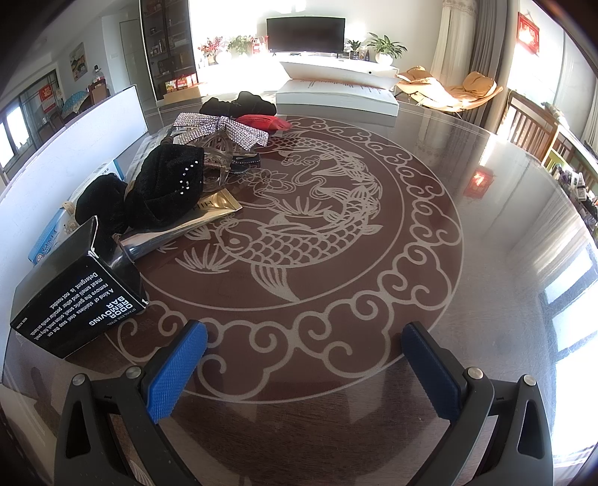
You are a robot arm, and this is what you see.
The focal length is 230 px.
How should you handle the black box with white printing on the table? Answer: Grip it gently by its sides so the cardboard doesn't get crushed, and keep clear of the items beside it.
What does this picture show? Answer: A gripper is open over a shiny brown table decorated with a fish design, with a black box and assorted small items on the left and a bright living room behind.
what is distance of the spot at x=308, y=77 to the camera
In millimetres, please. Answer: It's 345 millimetres away.
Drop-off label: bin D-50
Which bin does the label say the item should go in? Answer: Bin D-50
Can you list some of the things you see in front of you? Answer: Black box, hair accessories, gold tube, table, TV, plants
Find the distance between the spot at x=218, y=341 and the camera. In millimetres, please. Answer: It's roughly 110 millimetres from the lens.
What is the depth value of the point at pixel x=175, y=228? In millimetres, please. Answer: Somewhere near 142 millimetres.
